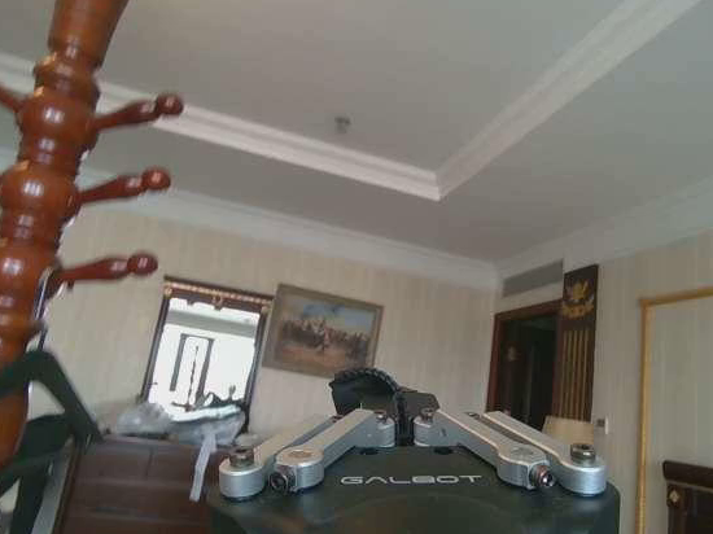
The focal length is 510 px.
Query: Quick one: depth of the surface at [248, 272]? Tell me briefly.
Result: Its depth is about 12.1ft.
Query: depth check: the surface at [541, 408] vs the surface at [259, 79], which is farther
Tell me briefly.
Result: Farther: the surface at [541, 408]
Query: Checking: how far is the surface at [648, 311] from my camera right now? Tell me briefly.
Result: 8.6ft.
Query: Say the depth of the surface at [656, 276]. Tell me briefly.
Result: It's 8.6ft away.
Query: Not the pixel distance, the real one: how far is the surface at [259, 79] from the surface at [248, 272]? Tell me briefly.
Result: Just about 5.3ft.
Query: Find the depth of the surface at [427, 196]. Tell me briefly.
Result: I'd estimate 10.1ft.
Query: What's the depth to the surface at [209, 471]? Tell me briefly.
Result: Looks like 9.5ft.
